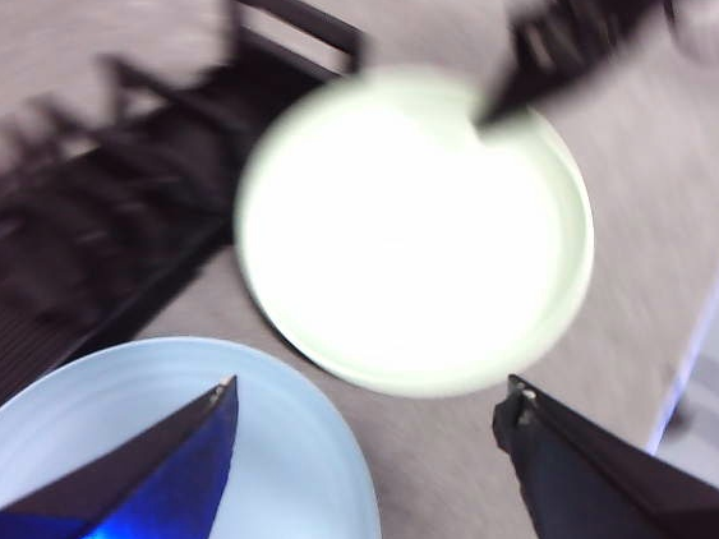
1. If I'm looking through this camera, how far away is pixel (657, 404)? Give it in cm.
31.8 cm.
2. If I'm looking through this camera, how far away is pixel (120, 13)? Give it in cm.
49.1 cm.
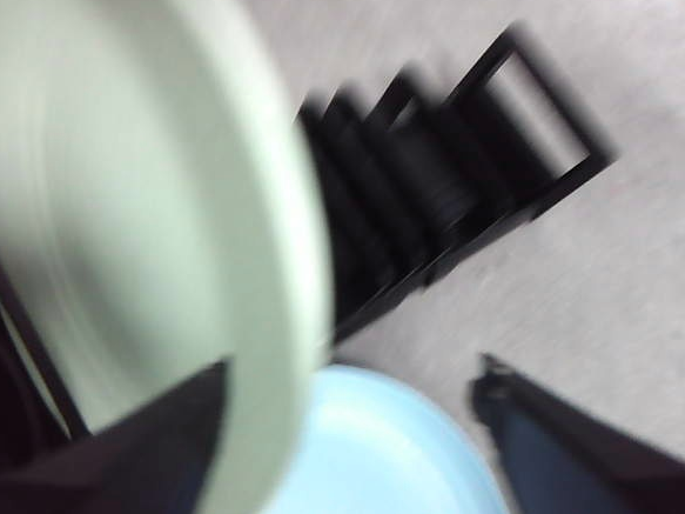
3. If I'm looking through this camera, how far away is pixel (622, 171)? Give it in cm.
50.0 cm.
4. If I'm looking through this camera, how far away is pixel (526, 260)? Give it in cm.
40.6 cm.
